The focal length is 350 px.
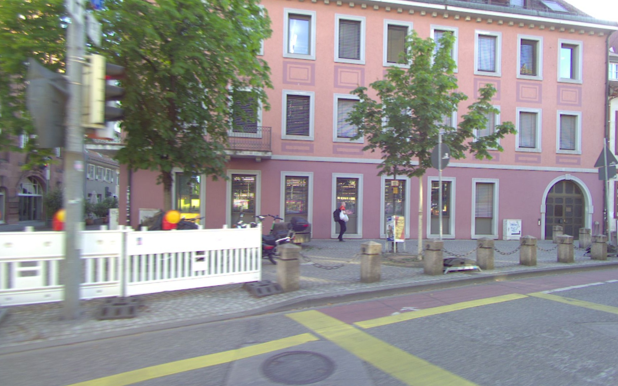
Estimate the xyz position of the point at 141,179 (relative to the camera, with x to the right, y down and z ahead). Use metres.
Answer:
(-7.17, -0.56, 15.33)

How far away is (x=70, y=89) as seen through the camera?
14.7ft

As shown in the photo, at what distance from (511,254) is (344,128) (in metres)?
8.94

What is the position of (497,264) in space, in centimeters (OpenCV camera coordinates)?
(475, 172, 869)

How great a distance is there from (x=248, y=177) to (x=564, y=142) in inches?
660

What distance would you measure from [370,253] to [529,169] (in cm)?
1552

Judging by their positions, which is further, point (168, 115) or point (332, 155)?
point (332, 155)

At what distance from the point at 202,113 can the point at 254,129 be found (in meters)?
7.44

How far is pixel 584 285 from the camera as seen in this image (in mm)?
6892

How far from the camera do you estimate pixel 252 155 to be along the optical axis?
16009mm

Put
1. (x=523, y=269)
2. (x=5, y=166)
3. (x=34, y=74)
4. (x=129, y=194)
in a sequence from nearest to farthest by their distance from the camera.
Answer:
(x=34, y=74) < (x=523, y=269) < (x=129, y=194) < (x=5, y=166)

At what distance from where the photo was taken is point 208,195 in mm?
15690

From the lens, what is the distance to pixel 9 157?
25529 millimetres

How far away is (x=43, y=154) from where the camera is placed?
8474 mm

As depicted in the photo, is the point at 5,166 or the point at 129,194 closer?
the point at 129,194

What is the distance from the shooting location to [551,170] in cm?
1820

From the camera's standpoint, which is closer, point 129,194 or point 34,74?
point 34,74

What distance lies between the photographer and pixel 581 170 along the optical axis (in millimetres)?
18396

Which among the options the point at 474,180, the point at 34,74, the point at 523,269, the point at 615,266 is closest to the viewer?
the point at 34,74

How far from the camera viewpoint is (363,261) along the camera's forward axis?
22.1 ft

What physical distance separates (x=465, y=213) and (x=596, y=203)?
7.79 m

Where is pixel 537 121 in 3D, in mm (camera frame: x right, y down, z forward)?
(11975, -3620, 18191)

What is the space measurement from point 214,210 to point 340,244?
5.94 m
